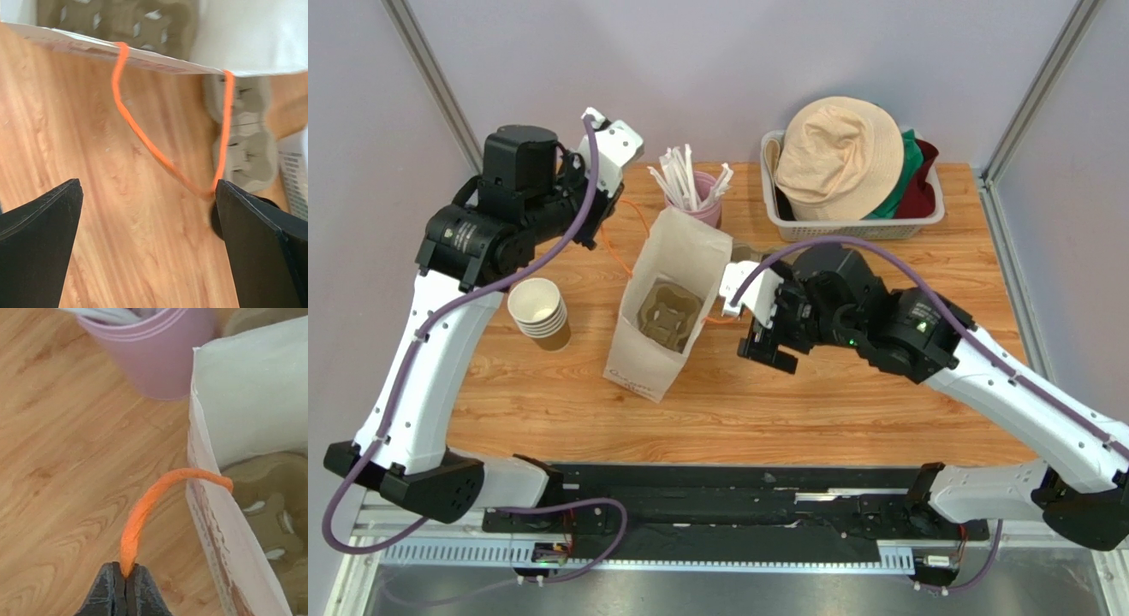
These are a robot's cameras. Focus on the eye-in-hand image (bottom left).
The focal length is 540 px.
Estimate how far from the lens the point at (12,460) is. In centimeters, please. 58.1cm
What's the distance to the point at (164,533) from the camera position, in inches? 20.6in
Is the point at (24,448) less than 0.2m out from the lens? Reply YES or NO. NO
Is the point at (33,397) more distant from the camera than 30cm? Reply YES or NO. YES
